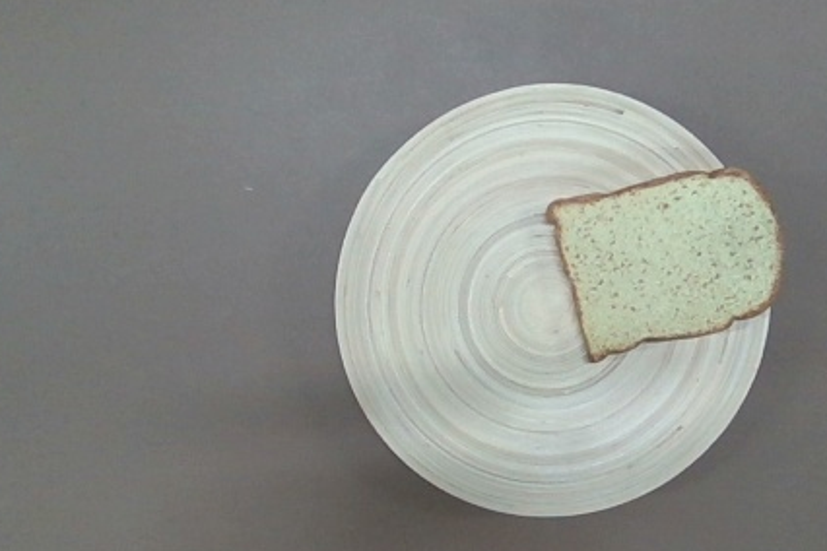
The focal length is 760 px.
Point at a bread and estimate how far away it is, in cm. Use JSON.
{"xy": [672, 257], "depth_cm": 49.9}
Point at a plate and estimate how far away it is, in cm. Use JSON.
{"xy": [474, 379], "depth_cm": 54.6}
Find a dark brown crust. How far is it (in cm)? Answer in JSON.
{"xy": [725, 171], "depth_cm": 47.7}
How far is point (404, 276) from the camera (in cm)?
52.6
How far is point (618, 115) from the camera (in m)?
0.492
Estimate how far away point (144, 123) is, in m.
0.526
